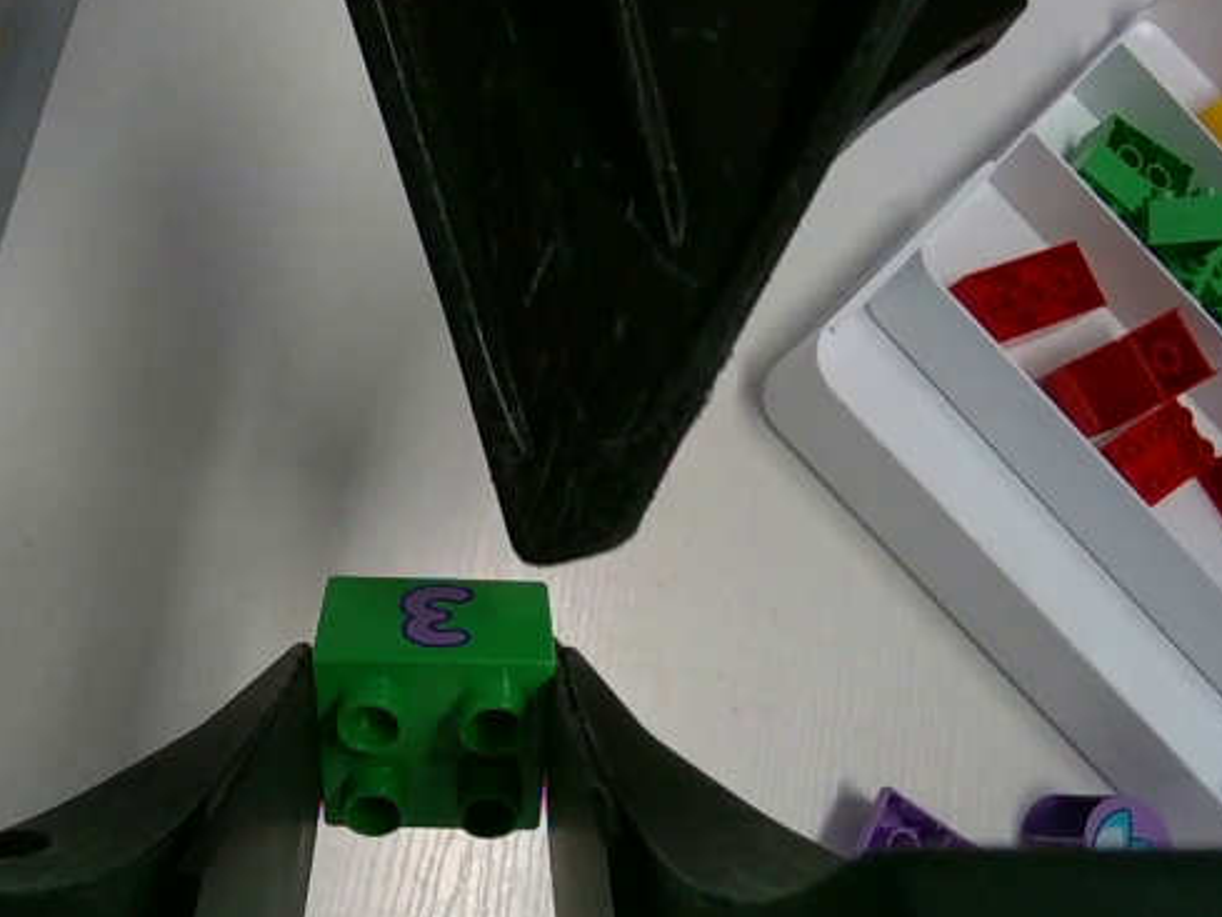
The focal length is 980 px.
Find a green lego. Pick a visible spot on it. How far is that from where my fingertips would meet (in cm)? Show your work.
Where the fingertips would meet: pixel (436, 671), depth ≈ 14.9 cm
Green lego: pixel (436, 670), depth ≈ 12.4 cm
Forward = object depth − fingertip depth = 12.4 − 14.9 = -2.5 cm
Right of the fingertips ≈ 0.1 cm
Down from the fingertips ≈ -0.3 cm
Total distance = √(forward² + right² + down²) = √((-2.5)² + 0.1² + (-0.3)²) = 2.5 cm
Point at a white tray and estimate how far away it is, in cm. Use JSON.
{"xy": [1123, 610], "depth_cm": 41.2}
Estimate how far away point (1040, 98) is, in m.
0.469
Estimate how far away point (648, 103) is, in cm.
9.6
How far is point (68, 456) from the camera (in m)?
0.330
